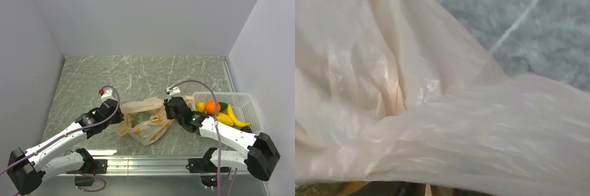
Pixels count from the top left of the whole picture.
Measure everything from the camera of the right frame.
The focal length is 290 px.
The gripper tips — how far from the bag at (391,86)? 5.0 cm.
